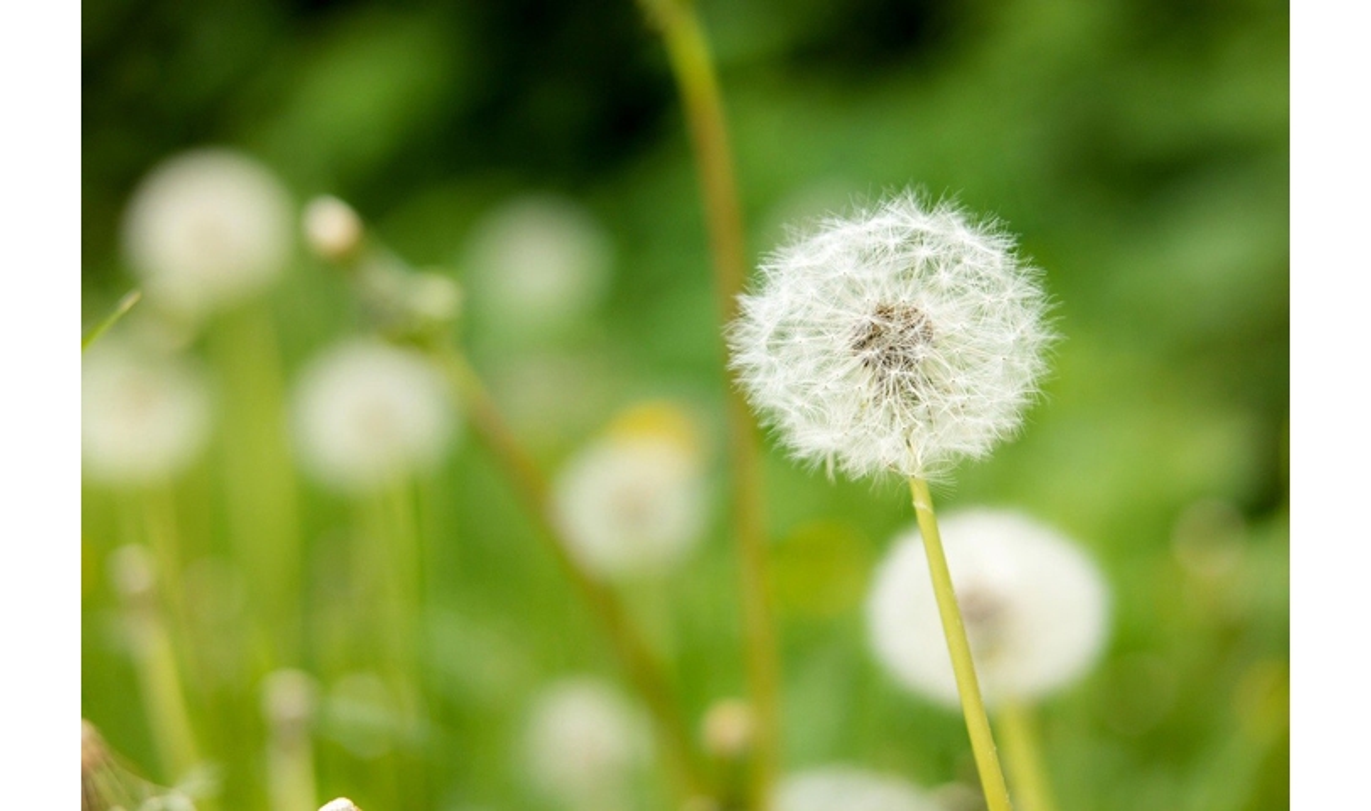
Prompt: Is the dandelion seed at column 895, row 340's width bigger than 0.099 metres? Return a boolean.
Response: False

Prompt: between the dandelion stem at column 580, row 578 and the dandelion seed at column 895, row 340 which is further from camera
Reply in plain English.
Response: The dandelion stem is further.

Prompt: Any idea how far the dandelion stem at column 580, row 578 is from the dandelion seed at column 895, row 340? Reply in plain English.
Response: Around 0.138 metres, point to point.

